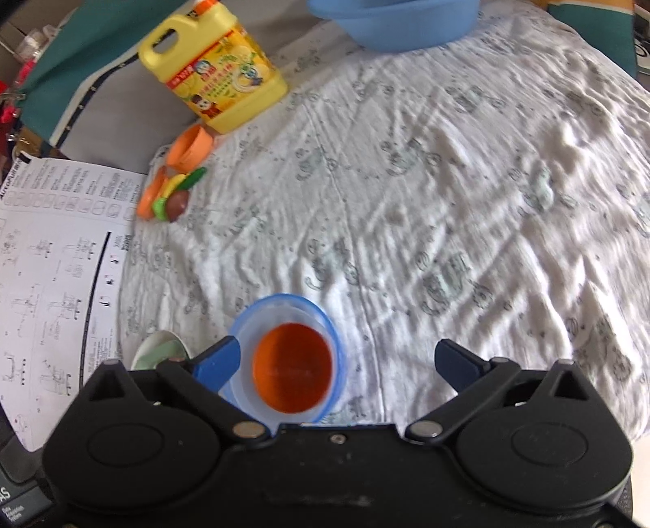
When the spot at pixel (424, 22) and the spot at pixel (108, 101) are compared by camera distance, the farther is the spot at pixel (108, 101).
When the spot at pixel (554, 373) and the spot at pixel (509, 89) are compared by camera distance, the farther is the spot at pixel (509, 89).
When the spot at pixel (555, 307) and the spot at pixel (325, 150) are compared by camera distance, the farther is the spot at pixel (325, 150).
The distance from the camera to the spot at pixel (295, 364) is 20.6cm.
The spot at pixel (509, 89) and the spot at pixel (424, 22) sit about 13.2cm from each other.
